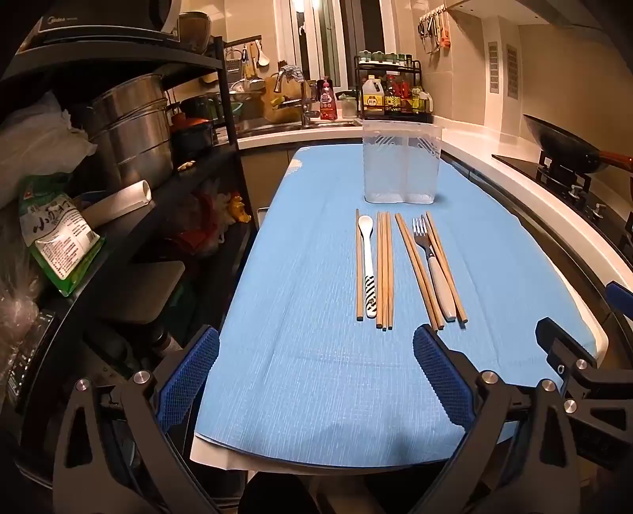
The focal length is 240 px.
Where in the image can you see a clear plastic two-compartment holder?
[401,162]

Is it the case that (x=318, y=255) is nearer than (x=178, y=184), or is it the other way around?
(x=318, y=255)

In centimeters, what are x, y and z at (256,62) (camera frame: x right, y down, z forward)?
(-37.2, -120.2, 110.8)

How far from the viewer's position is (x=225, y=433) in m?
0.148

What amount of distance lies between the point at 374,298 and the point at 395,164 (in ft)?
0.900

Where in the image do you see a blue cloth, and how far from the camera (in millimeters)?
(300,301), 268 millimeters

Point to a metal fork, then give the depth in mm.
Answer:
(433, 265), 281 mm

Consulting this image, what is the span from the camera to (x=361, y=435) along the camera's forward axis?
0.481 ft

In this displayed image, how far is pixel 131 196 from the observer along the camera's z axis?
1.340ft

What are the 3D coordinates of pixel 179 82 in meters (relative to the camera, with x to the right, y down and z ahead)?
(-0.557, -0.709, 0.673)

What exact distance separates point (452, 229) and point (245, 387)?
1.213 ft

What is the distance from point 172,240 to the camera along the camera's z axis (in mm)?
644

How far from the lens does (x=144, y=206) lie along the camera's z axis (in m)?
0.429

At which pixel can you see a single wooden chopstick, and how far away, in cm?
(359, 265), 30.2 cm

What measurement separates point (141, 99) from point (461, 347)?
75.1 centimetres

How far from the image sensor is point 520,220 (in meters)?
0.423

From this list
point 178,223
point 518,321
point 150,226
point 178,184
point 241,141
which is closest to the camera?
point 518,321

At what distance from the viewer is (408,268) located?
0.294 meters

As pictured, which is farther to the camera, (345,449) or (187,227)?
(187,227)

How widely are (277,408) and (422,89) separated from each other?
64.03 inches

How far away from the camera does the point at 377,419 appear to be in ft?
0.510
